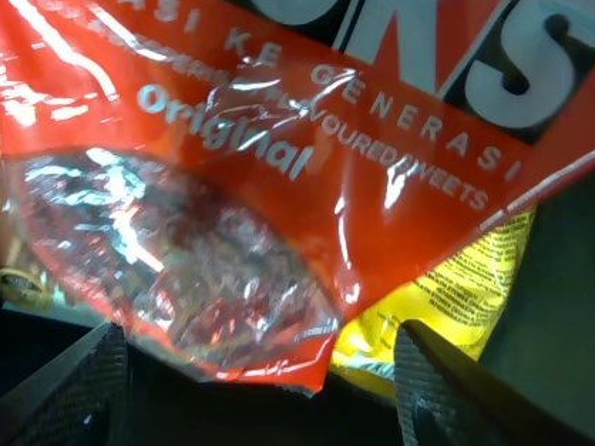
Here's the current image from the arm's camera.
What's the remaining forward stroke to the yellow packet, in cm? Round it. about 3 cm
Could you tell me how far to the left or right the yellow packet is from the fingers, in cm? Round it. 6 cm right
